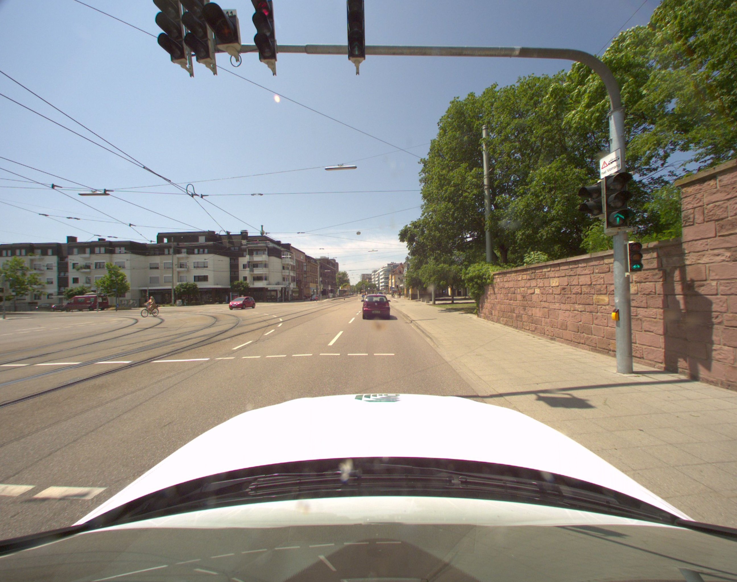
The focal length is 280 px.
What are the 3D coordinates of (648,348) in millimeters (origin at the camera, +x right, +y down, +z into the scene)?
(4754, 1009, 4772)

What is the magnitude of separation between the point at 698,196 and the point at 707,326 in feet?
5.95

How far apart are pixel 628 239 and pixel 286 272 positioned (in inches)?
2612

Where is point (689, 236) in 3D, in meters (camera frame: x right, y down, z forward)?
(4.64, -0.76, 4.05)

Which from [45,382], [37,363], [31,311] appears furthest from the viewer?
[31,311]

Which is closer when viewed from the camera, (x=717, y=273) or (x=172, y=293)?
(x=717, y=273)

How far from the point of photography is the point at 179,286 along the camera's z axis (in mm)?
50161

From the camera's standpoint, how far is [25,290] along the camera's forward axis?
149 ft

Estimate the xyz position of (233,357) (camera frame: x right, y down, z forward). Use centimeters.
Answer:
(-361, 172, 708)

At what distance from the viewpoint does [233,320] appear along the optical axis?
19.1 m

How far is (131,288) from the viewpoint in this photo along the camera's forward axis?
52.6 m

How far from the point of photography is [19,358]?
26.3ft

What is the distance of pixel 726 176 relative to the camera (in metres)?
3.60

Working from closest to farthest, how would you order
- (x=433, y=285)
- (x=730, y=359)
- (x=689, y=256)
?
(x=730, y=359), (x=689, y=256), (x=433, y=285)

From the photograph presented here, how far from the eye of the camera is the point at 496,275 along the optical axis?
1079 cm

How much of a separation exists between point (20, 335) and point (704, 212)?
24.9m

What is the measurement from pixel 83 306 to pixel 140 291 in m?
11.3

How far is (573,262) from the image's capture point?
6567 mm

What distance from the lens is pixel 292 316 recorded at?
21277 millimetres

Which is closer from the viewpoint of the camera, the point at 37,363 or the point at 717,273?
the point at 717,273

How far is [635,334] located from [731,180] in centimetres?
263

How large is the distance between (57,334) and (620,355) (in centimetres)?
2250

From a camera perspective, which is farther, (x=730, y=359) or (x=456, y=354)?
(x=456, y=354)
